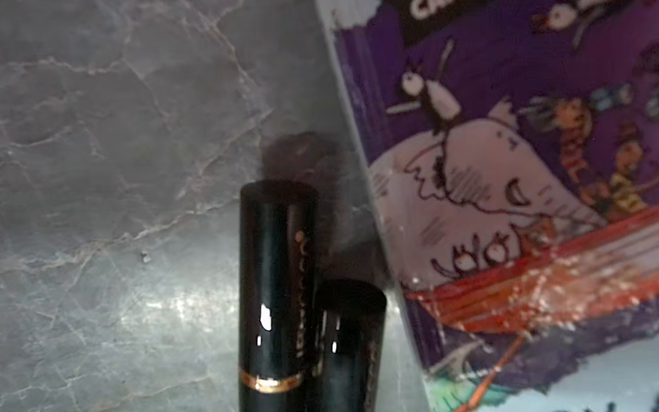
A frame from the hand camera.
Q1. Find the depth of the surface at (527, 160).
[A] 3.6 inches [B] 5.6 inches
A1. A

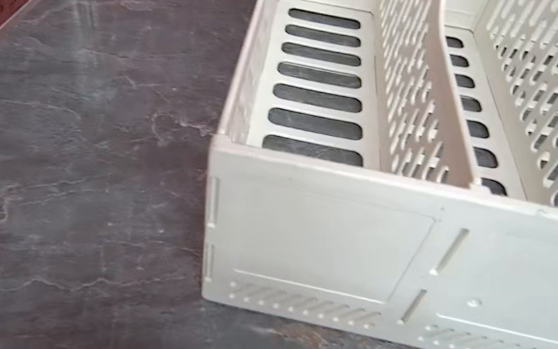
Q2. Find the depth of the surface at (347, 213).
[A] 2.6 inches [B] 4.0 inches [C] 5.9 inches
A2. C

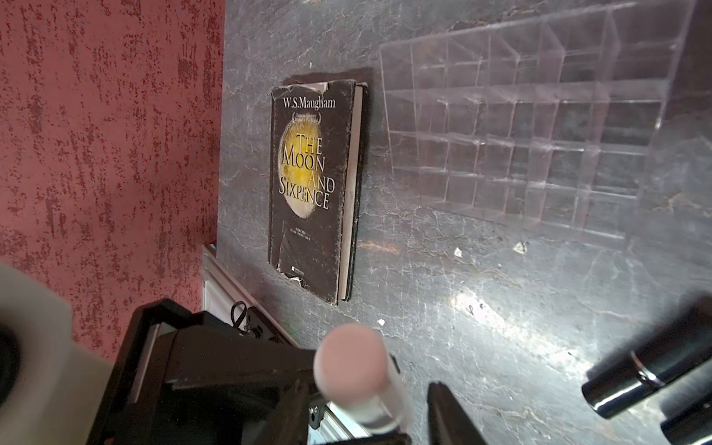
Q3. Find the depth of the surface at (384, 186).
[A] 17.7 inches [B] 26.2 inches [C] 38.8 inches [D] 11.9 inches
A3. D

